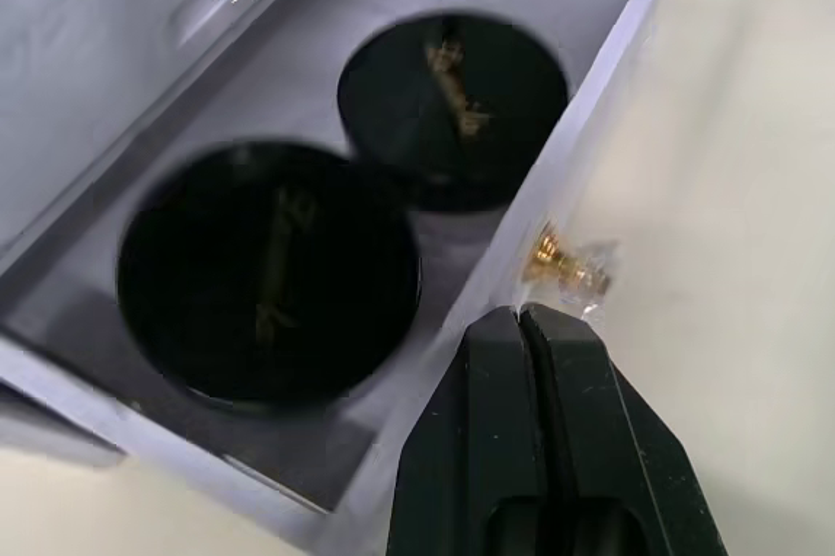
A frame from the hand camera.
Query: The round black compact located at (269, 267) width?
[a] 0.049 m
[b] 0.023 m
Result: a
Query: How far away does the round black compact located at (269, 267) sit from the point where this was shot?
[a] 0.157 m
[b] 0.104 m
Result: b
